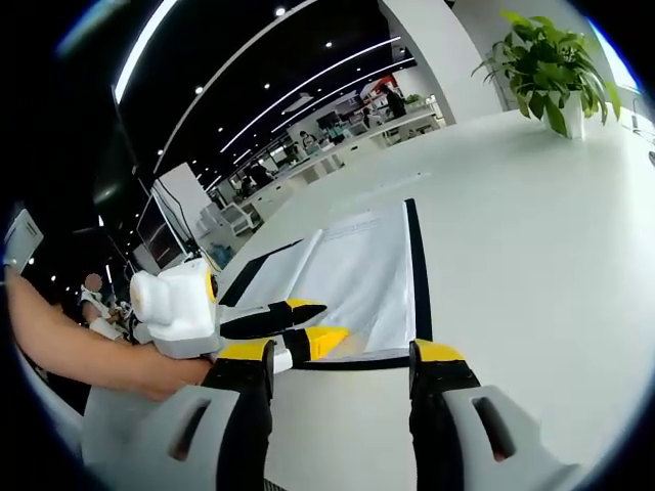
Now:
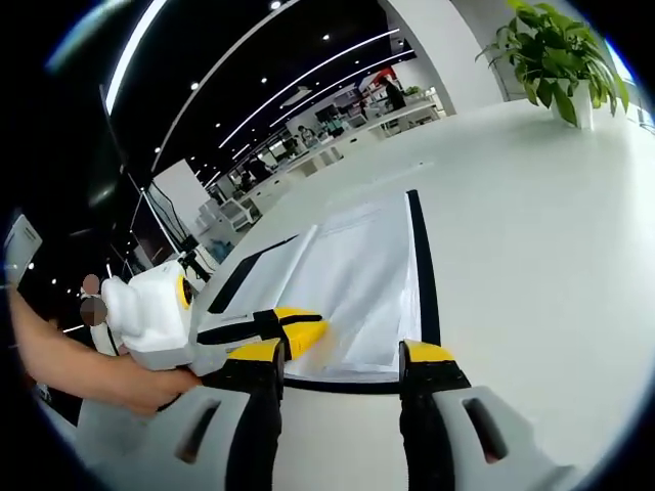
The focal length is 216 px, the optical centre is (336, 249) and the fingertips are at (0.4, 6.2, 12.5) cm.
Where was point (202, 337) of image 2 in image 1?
[224, 327]
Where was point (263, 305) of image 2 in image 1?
[274, 300]
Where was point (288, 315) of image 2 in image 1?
[299, 305]
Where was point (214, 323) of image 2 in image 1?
[233, 315]
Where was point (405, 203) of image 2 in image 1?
[403, 210]
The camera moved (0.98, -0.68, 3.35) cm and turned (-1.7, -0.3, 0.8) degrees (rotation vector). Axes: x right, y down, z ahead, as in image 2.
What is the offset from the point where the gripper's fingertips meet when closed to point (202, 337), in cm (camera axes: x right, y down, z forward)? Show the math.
Match in image 1: (224, 327)
Lens distortion: too large to triangulate
Estimated depth: about 15.2 cm
Right of the camera: about -11.8 cm
Down from the camera: about 7.7 cm
From the fingertips = (right, down, depth) - fingertips = (-11.8, 7.7, 15.2) - (0.4, 6.2, 12.5) = (-12.2, 1.5, 2.7) cm
Between the fingers? no
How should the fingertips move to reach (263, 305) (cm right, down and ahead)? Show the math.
Match in image 1: (274, 300)
Lens distortion: too large to triangulate
Estimated depth: about 30.3 cm
Right of the camera: about -10.9 cm
Down from the camera: about 8.3 cm
From the fingertips = (right, down, depth) - fingertips = (-10.9, 8.3, 30.3) - (0.4, 6.2, 12.5) = (-11.3, 2.1, 17.8) cm
Between the fingers? no
